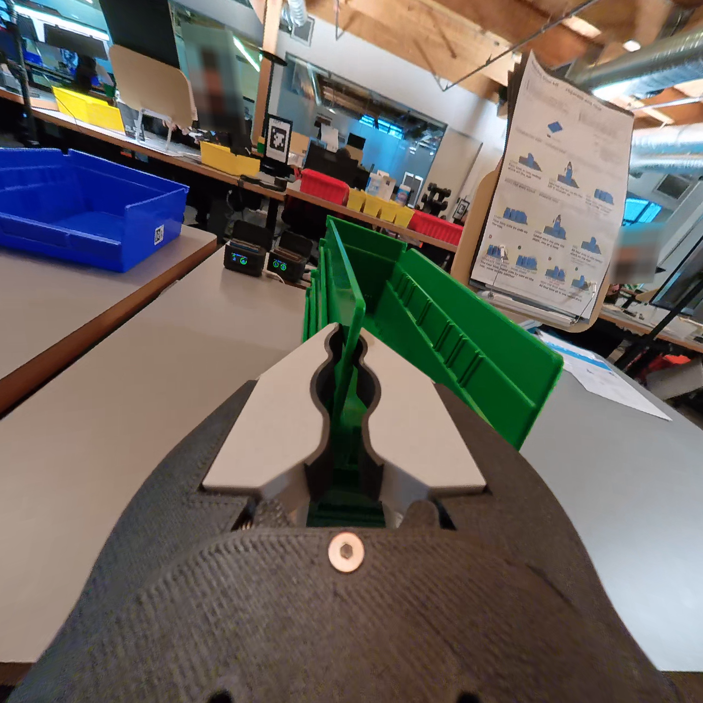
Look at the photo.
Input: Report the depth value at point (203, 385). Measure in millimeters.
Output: around 332 mm
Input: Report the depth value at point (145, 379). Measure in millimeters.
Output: around 312 mm
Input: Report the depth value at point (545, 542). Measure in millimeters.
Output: around 55 mm
